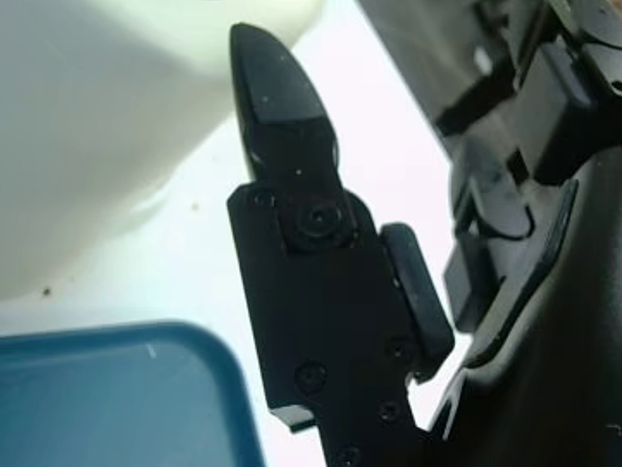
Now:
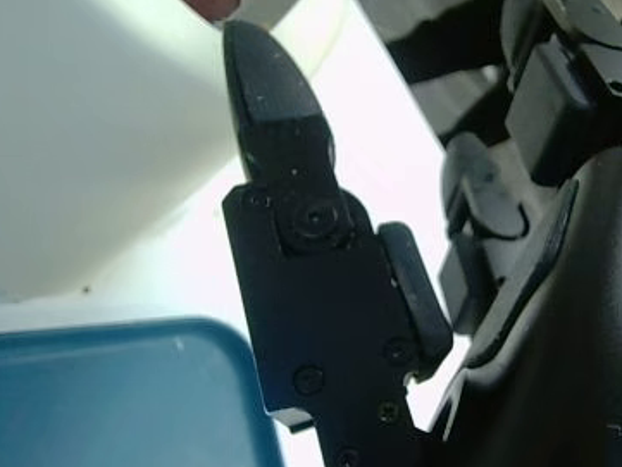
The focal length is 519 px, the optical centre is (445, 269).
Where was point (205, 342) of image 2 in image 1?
[181, 348]
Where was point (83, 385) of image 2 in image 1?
[41, 399]
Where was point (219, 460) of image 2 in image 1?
out of view
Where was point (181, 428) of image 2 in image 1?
[154, 444]
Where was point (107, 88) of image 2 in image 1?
[38, 54]
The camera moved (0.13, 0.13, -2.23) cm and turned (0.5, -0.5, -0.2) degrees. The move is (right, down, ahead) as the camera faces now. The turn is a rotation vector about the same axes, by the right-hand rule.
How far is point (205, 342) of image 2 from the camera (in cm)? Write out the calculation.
In image 1: (181, 348)
Lens distortion: small
With the camera's turn undone = (181, 348) rotated by (-0.5, 0.5, 0.2) degrees = (186, 351)
Parallax in x = 186 − 205 = -19 px
Pixels from centre = 186 − 445 = -259 px
Depth = (focal length × move right − pixels from centre × move ahead) ÷ parallax = (519 × 0.13 − (-259) × (-2.23)) ÷ (-19) = (67.47 − 577.57) ÷ (-19) = -510.1 ÷ (-19) = 26.8 cm
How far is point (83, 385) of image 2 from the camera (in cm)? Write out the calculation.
In image 1: (41, 399)
Lens distortion: small
With the camera's turn undone = (41, 399) rotated by (-0.5, 0.5, 0.2) degrees = (47, 402)
Parallax in x = 47 − 83 = -36 px
Pixels from centre = 47 − 445 = -398 px
Depth = (focal length × move right − pixels from centre × move ahead) ÷ parallax = (519 × 0.13 − (-398) × (-2.23)) ÷ (-36) = (67.47 − 887.54) ÷ (-36) = -820.07 ÷ (-36) = 22.8 cm
